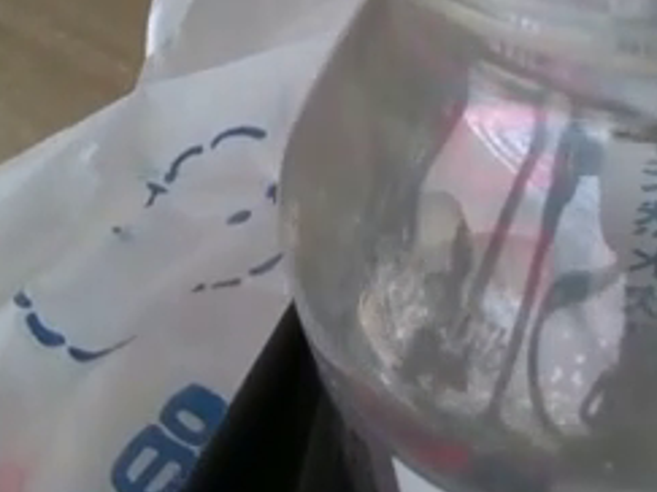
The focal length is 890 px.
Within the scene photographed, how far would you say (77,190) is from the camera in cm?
18.1

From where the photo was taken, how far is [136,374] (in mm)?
194

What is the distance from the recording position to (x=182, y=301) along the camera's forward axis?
0.20 metres

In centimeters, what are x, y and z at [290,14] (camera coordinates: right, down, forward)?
(-0.7, -4.9, 19.6)

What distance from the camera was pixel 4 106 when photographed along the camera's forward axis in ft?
1.02

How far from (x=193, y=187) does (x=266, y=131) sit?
1.9 centimetres

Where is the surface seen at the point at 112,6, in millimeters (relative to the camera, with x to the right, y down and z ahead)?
(-72, -82, 331)

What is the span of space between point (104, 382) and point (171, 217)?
0.118 ft

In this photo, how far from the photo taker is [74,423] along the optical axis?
0.18 meters

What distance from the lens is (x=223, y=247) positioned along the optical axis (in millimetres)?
201

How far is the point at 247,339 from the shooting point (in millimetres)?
211

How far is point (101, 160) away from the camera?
182 millimetres

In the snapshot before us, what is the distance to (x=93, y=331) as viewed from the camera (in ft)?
0.60

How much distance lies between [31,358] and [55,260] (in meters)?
0.02

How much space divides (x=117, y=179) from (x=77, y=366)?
0.121ft

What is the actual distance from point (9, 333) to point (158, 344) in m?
0.03

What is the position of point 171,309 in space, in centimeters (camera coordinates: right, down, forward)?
(-3.2, 1.4, 19.6)
